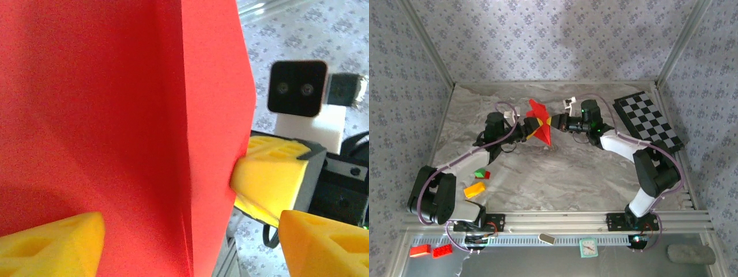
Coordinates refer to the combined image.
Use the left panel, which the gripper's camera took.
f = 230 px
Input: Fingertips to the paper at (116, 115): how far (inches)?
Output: 2.1 in
